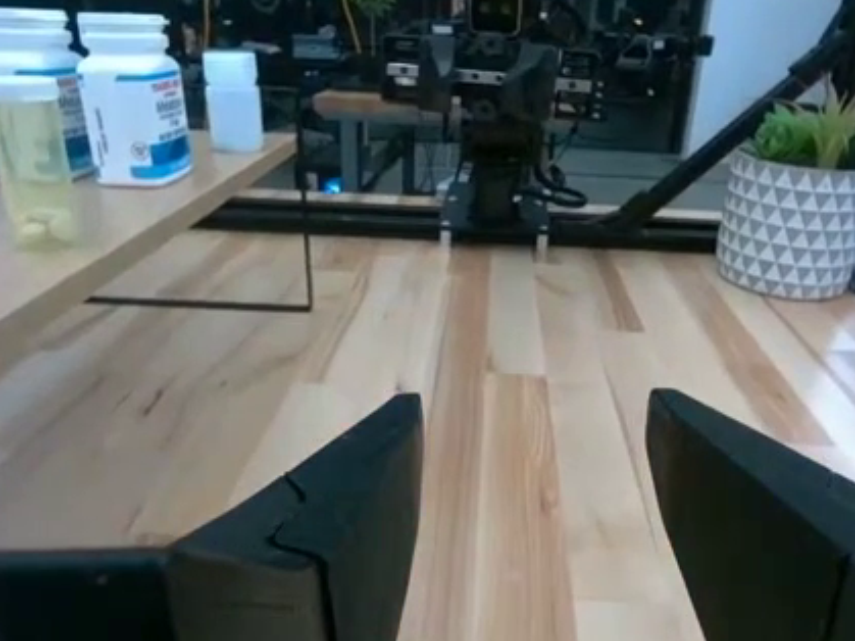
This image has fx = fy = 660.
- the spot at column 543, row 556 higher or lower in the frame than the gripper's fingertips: lower
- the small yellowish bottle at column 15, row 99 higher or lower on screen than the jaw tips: higher
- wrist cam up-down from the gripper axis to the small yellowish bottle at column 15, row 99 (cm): 4.6 up
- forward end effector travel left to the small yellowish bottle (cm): 14.1
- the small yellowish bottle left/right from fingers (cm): 17.0 left
